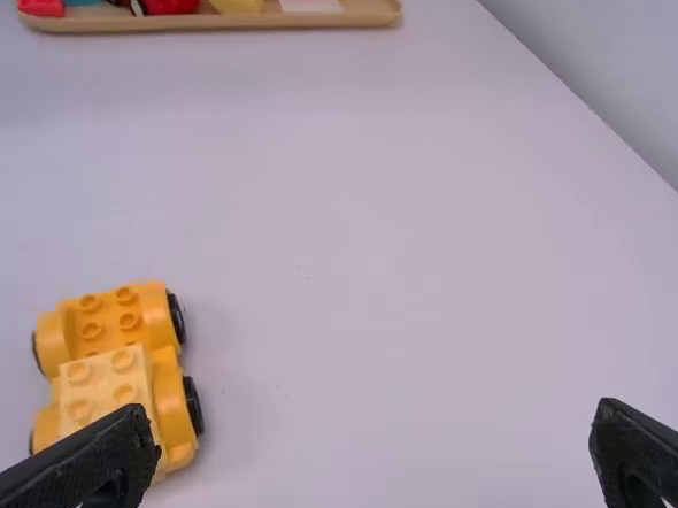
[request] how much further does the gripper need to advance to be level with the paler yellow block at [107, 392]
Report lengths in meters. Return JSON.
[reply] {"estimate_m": 0.065}
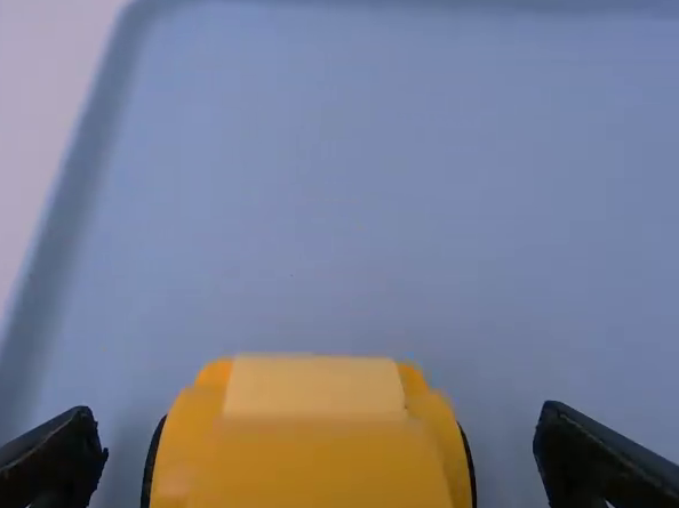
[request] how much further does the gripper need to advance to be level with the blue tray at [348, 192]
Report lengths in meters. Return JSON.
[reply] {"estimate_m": 0.076}
